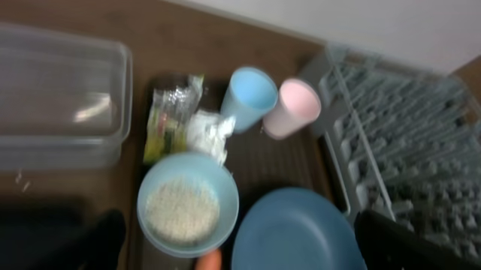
Prompt: Camera view: the pale pink cup left or right of the gripper? Reply in plain English.
Response: Right!

Prompt: How far should I advance the hand so its fingertips are level with the pale pink cup? Reply in plain English.
Response: Estimated 28.9 cm.

